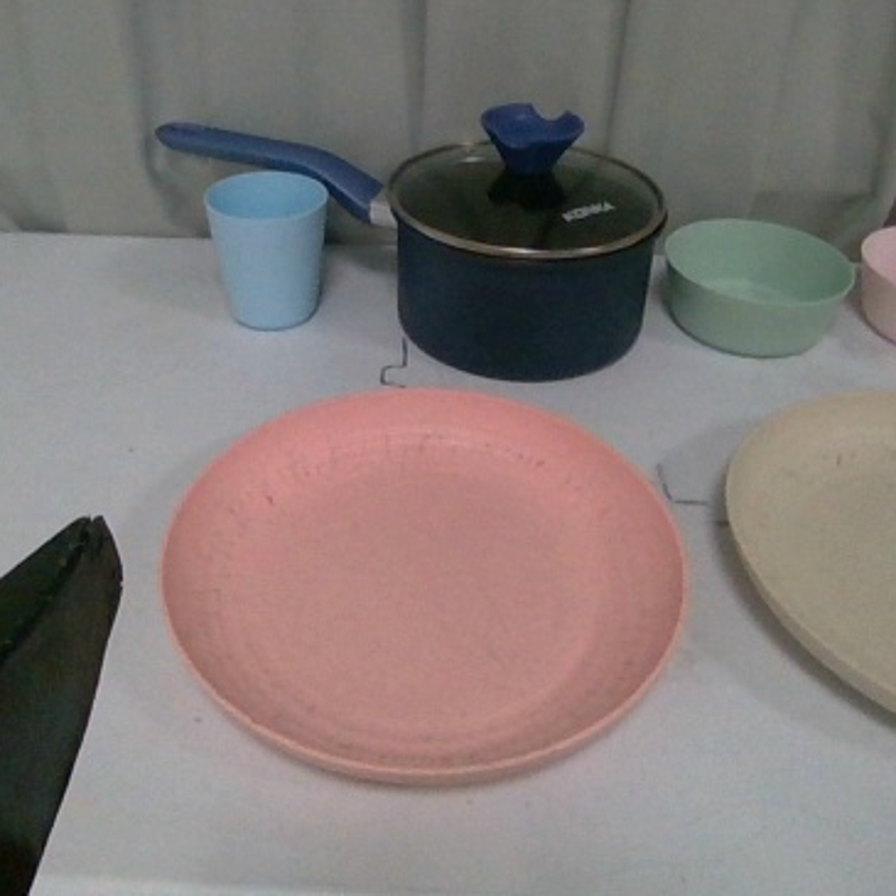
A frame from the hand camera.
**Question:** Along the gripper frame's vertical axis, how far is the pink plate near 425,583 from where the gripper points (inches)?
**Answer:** 9.9 in down.

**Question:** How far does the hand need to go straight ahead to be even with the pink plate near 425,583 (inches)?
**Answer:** 9.6 in.

